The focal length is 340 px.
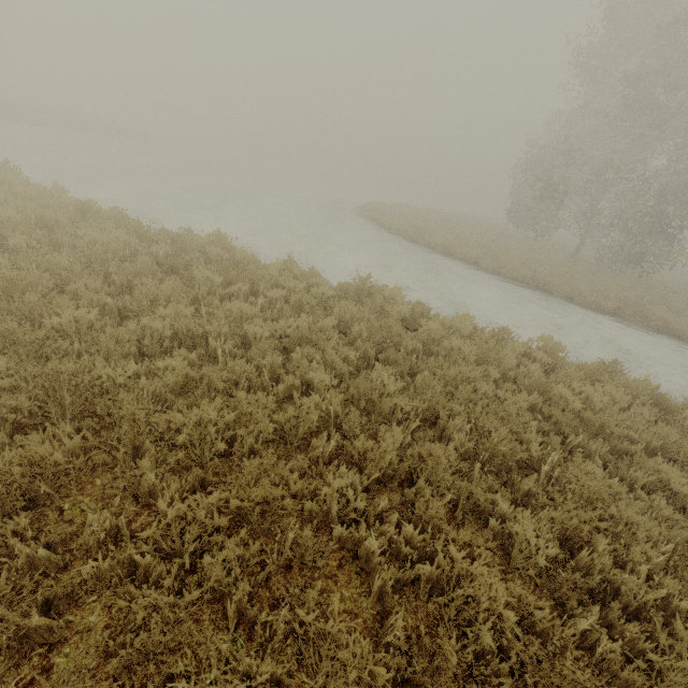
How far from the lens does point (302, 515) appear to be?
134 inches

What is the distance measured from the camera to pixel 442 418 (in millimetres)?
4723

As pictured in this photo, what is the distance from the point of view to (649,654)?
2.59 m

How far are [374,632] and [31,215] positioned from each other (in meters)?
9.93

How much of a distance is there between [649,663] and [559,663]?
36.3 inches

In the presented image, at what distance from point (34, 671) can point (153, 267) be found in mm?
6430

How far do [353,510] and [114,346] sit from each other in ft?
12.0

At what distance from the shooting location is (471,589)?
2.58 m

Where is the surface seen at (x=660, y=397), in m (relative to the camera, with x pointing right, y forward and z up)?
(6.05, 6.58, -1.02)

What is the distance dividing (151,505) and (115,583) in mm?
682

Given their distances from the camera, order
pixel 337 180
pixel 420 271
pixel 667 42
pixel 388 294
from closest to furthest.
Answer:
1. pixel 388 294
2. pixel 420 271
3. pixel 667 42
4. pixel 337 180

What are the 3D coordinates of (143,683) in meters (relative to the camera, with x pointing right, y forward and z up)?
(-1.27, 2.18, -2.15)

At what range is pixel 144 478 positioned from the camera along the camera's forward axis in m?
3.09

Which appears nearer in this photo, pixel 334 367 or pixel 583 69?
pixel 334 367

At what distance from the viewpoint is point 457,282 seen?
44.7ft

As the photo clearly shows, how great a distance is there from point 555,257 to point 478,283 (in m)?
11.3

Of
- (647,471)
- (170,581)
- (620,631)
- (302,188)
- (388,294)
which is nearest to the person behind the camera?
(170,581)

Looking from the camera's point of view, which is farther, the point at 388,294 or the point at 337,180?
the point at 337,180

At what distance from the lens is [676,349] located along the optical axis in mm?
11867

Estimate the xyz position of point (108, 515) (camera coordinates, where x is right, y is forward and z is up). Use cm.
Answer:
(-190, 278, -138)

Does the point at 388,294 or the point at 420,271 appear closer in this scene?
the point at 388,294

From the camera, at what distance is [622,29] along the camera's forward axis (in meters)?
19.2

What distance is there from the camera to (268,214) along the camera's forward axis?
17453 mm
